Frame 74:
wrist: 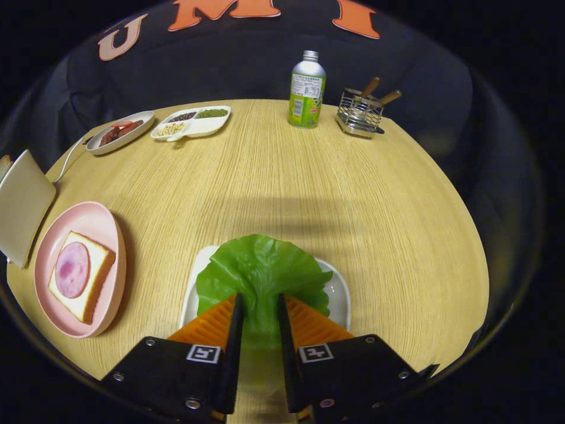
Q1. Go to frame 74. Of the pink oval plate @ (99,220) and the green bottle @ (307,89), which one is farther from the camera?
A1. I think the green bottle.

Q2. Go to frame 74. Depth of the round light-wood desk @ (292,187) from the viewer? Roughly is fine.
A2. It's about 24 cm away.

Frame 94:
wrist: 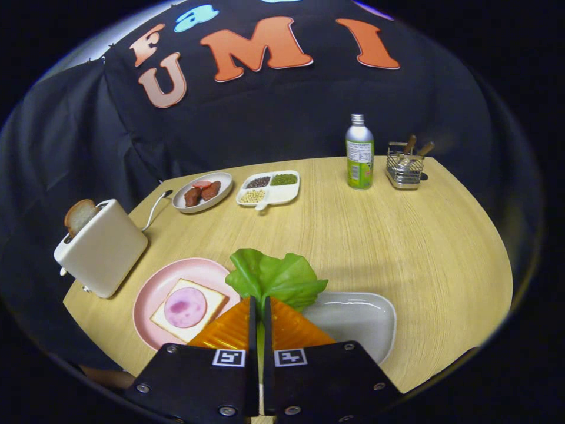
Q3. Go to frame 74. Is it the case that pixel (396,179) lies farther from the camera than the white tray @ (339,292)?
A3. yes

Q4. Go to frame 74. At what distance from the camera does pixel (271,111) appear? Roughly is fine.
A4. Looks like 39 cm.

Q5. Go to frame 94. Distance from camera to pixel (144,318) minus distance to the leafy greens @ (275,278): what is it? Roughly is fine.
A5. I'd say 6 cm.

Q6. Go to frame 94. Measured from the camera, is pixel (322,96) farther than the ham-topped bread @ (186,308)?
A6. yes

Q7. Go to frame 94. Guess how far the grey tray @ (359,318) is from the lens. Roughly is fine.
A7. Around 19 cm.

